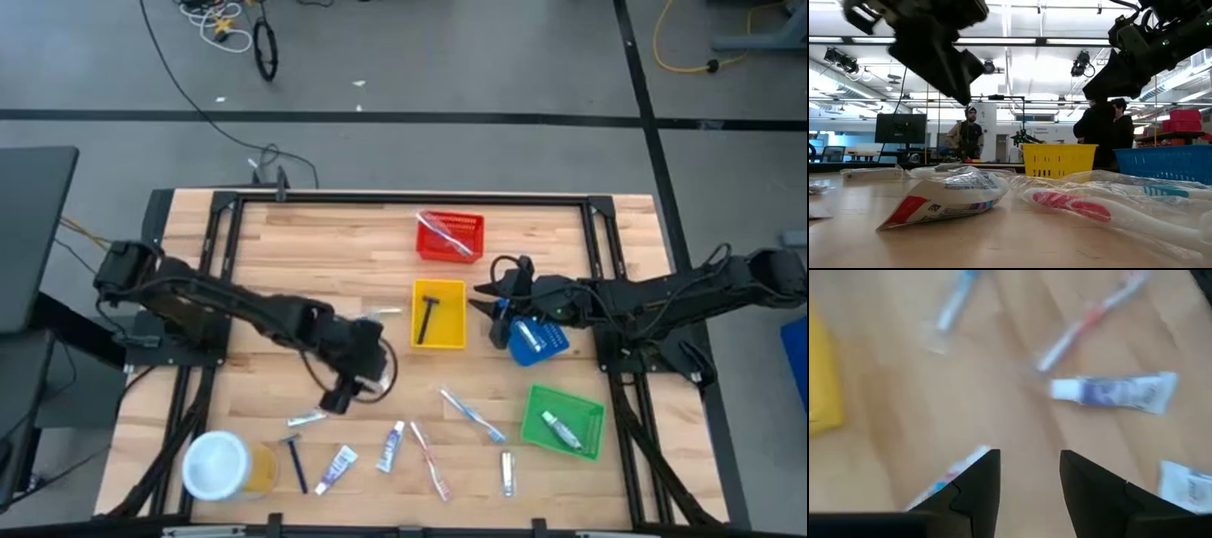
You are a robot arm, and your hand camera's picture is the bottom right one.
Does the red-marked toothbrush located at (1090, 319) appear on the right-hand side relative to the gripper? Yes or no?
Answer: yes
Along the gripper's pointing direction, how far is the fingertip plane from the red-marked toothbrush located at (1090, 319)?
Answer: ~6.3in
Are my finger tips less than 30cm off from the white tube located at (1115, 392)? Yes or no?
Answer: yes
